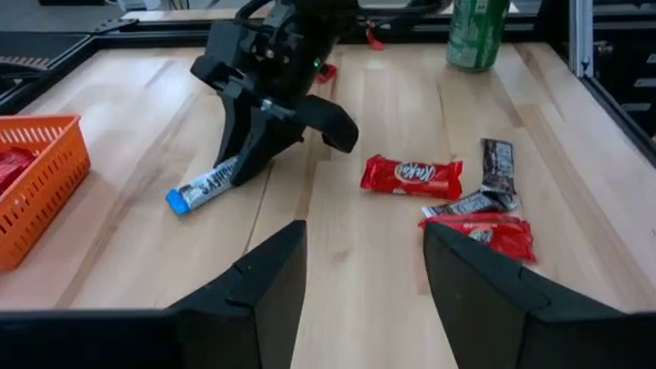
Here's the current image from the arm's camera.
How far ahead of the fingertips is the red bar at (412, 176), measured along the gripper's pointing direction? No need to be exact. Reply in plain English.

Still 20 cm.

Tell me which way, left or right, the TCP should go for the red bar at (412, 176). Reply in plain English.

Right, that's it.

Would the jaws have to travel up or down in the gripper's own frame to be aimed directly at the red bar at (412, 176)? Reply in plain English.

Move down.

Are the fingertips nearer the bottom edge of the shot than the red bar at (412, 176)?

Yes.

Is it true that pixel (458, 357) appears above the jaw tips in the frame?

No.

